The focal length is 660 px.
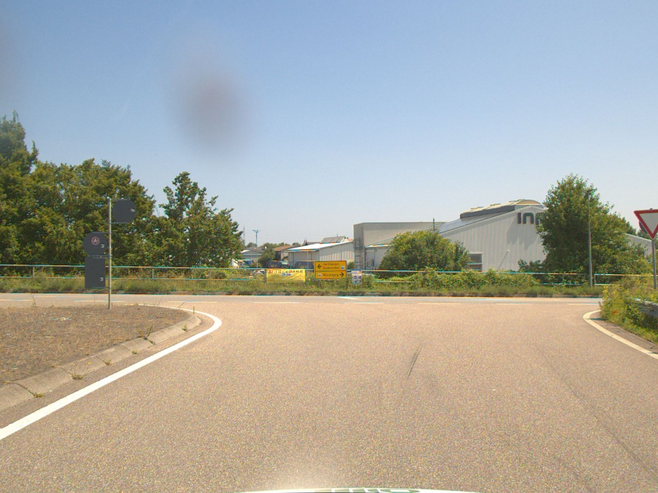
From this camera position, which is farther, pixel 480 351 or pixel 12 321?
pixel 12 321

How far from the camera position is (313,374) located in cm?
832

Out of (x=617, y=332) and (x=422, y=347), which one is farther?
(x=617, y=332)

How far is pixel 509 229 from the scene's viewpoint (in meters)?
74.3

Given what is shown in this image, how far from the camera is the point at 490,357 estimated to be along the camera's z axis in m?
9.66

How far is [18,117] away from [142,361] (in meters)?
34.1

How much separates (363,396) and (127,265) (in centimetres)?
3305

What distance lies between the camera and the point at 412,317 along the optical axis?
1668 centimetres

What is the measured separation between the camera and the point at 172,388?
7.42 m

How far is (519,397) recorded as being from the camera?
6943 millimetres

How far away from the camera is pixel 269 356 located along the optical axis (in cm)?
981

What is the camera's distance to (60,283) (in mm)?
31916

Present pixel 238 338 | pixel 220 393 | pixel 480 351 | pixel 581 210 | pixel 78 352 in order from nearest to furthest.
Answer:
pixel 220 393 → pixel 78 352 → pixel 480 351 → pixel 238 338 → pixel 581 210

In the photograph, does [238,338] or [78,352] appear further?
[238,338]

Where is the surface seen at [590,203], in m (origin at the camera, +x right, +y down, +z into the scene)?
(16.42, -2.59, 41.61)

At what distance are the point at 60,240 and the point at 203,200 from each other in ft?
27.5

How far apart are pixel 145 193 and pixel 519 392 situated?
35.0 m

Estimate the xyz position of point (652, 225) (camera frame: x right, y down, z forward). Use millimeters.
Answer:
(8279, -515, 16982)

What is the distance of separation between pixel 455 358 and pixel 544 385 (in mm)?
2070

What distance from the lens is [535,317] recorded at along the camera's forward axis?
16825 millimetres

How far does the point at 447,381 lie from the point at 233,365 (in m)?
2.92

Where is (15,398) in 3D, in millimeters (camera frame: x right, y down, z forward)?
(-3110, 1435, 6596)

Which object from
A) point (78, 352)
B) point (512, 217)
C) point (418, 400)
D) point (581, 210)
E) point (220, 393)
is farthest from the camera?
point (512, 217)
